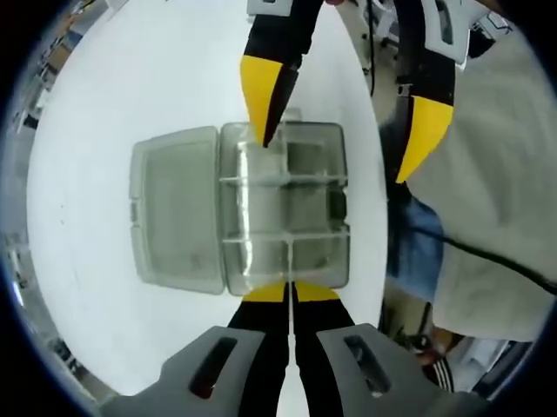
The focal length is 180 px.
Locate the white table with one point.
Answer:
(104,104)

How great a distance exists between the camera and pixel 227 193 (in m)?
0.178

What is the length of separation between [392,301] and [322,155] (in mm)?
1209

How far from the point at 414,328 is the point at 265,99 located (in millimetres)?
1750

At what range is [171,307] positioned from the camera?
185mm

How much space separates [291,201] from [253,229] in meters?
0.052

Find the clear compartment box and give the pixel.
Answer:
[285,213]

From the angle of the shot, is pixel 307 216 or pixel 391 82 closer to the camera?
pixel 307 216

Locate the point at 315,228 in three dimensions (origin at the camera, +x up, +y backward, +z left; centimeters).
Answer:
(-3.1, -20.8, -3.3)

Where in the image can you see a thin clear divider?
(288, 252)

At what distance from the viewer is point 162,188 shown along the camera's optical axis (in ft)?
0.574

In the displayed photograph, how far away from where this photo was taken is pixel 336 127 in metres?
0.164

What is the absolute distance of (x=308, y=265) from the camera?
8.14 inches

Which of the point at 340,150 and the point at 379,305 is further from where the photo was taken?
the point at 379,305

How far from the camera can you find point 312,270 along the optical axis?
0.206 meters

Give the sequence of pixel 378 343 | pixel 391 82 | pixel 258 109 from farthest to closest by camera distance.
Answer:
1. pixel 391 82
2. pixel 258 109
3. pixel 378 343

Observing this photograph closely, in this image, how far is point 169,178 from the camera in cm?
17.5

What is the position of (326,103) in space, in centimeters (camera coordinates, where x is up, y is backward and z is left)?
(12.8, -21.3, -5.2)

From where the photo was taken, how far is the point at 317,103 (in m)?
0.212

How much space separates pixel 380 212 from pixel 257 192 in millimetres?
157
